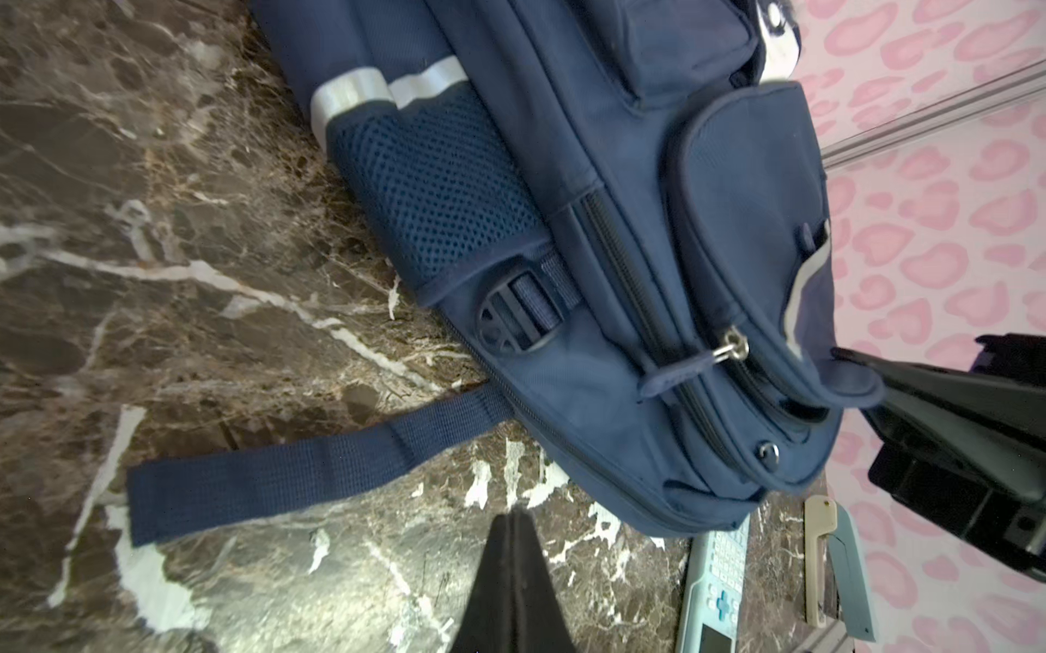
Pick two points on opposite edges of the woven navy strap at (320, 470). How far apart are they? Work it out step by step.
Real size ≈ 2.5 cm
Edges: (313, 438), (328, 501)
Apparent size = √((328 − 313)² + (501 − 438)²) = 65 px
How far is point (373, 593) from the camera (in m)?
0.164
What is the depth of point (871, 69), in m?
0.550
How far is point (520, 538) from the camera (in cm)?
8.1
